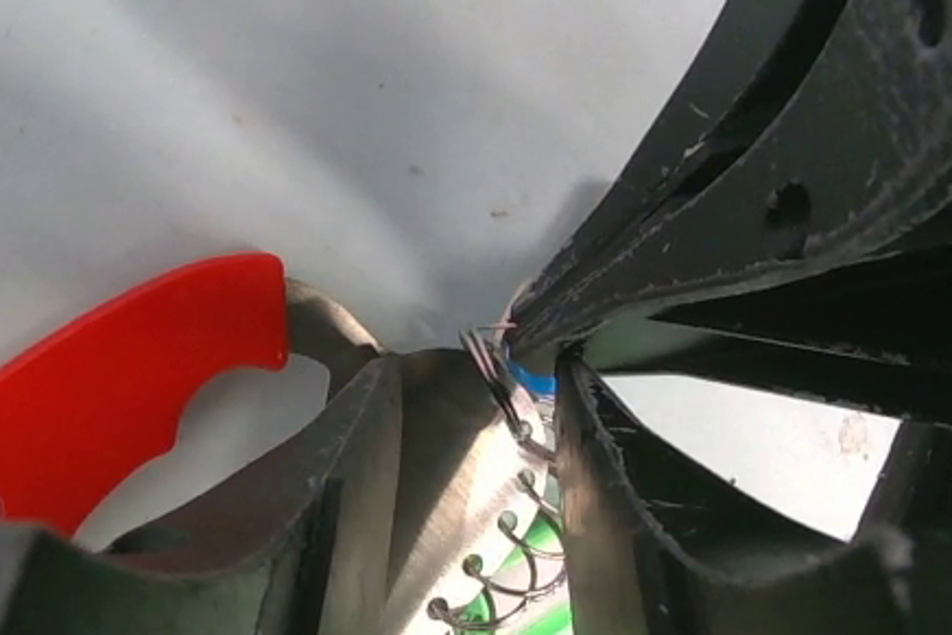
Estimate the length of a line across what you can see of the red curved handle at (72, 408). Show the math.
True span ≈ 2.5 cm
Edges: (26, 351), (126, 476)
Span in the image = √((126 − 26)² + (476 − 351)²) = 160 px
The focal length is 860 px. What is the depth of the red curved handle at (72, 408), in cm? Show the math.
Depth = focal length × true span ÷ span in the image = 860 × 2.5 ÷ 160 = 13.4 cm
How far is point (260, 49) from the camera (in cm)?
15.7
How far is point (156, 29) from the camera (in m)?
0.15
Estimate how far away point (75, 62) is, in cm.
14.2
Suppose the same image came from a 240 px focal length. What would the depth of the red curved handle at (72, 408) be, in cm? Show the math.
Depth = focal length × true span ÷ span in the image = 240 × 2.5 ÷ 160 = 3.8 cm
